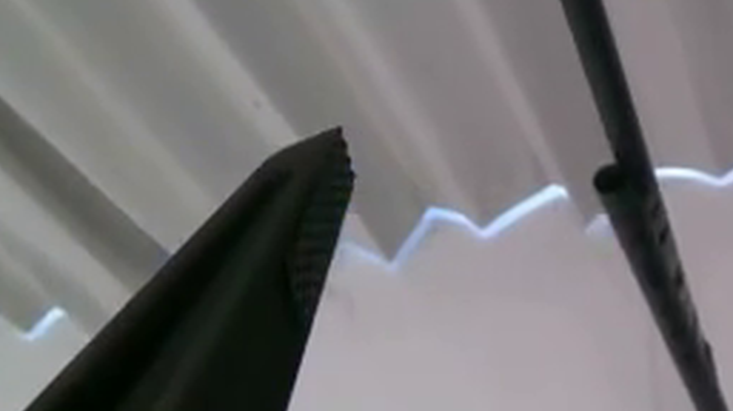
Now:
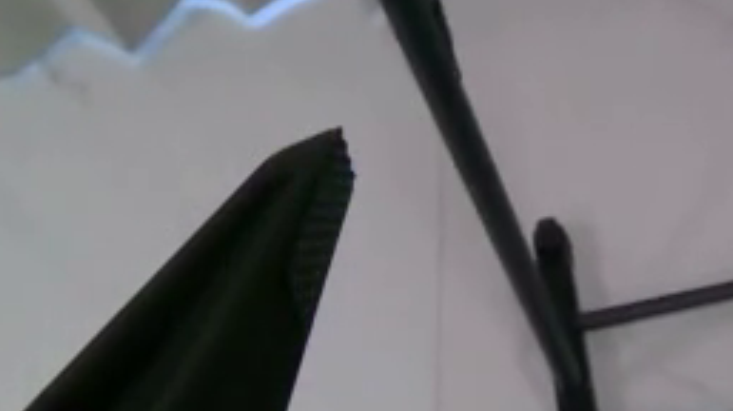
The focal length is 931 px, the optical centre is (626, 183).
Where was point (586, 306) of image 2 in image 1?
out of view
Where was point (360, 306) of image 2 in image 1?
out of view
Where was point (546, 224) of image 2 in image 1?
out of view
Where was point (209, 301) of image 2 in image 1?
on the gripper
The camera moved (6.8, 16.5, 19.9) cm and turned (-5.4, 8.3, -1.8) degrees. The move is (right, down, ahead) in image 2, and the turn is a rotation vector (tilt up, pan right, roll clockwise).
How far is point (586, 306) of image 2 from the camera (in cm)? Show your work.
Match in image 1: out of view, so can't triangulate
Depth ≈ 98.2 cm
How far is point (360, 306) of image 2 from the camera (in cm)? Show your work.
Match in image 1: out of view, so can't triangulate
Depth ≈ 100.4 cm
